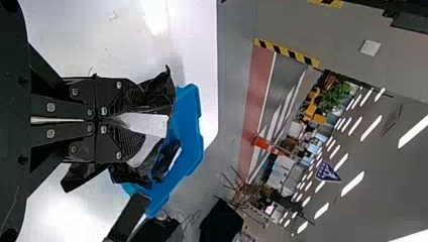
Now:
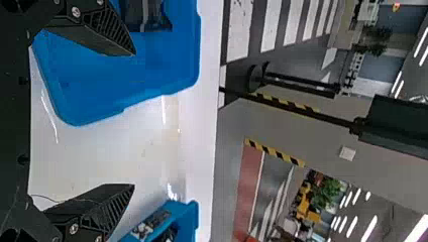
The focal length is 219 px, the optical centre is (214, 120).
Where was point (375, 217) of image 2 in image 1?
[380, 116]
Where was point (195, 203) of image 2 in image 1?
[194, 86]
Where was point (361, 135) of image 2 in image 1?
[397, 17]
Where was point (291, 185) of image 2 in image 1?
[300, 89]
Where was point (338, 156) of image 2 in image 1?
[359, 52]
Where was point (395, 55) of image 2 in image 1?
out of view
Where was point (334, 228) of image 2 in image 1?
[337, 128]
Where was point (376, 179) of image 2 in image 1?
[395, 75]
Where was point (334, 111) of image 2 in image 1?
out of view
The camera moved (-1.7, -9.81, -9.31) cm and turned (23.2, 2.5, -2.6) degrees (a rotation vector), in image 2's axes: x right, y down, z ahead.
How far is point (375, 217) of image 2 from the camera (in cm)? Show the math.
Same point in image 1: (380, 116)
Lens distortion: small
With the camera's turn undone = (380, 116) rotated by (-23.2, -2.5, 2.6) degrees = (377, 216)
Disparity in x = 377 − 375 = 2 px, too small to triangulate
Estimated depth ≈ 582.3 cm
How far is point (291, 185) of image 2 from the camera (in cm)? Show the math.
Same point in image 1: (300, 89)
Lens distortion: small
With the camera's turn undone = (300, 89) rotated by (-23.2, -2.5, 2.6) degrees = (291, 183)
Disparity in y = 183 − 185 = -2 px, too small to triangulate
Estimated depth ≈ 726.6 cm
